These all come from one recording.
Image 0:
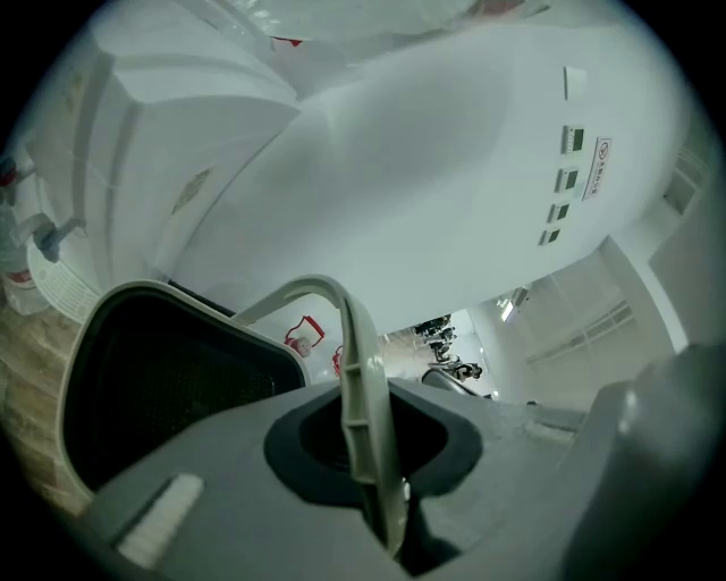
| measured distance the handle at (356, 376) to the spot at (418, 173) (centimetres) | 38 |
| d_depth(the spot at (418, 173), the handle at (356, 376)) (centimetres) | 21 |
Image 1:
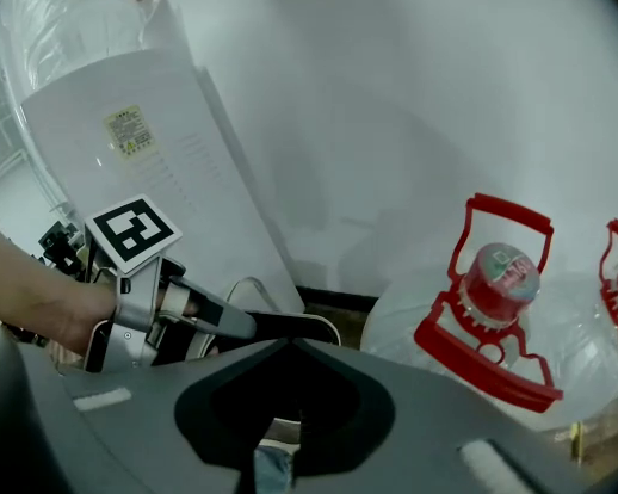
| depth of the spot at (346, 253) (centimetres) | 44 |
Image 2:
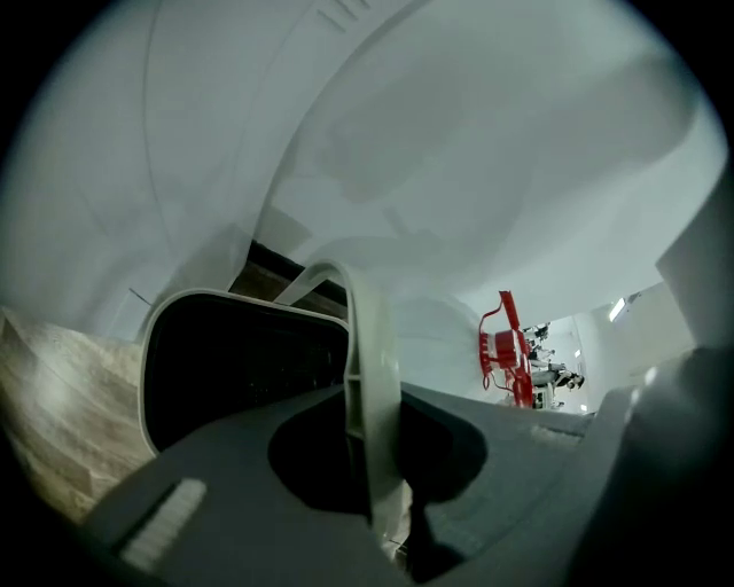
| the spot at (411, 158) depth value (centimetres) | 20 |
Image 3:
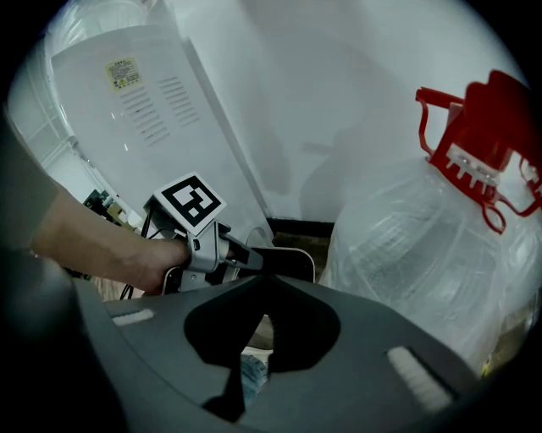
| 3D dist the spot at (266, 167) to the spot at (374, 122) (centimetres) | 28 |
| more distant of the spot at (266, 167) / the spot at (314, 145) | spot at (266, 167) |
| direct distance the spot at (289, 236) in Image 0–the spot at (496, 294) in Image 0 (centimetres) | 99 |
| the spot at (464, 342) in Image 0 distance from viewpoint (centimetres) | 491 |
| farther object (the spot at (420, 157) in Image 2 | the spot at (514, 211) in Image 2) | spot at (514, 211) in Image 2 |
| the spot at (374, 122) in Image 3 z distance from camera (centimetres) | 17 |
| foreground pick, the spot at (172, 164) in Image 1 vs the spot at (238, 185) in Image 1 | spot at (172, 164) in Image 1 |
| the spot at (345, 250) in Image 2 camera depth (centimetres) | 37 |
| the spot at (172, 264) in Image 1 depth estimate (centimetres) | 13 |
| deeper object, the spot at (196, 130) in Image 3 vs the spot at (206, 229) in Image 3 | spot at (196, 130) in Image 3 |
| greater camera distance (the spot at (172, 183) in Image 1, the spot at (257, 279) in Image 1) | spot at (257, 279) in Image 1 |
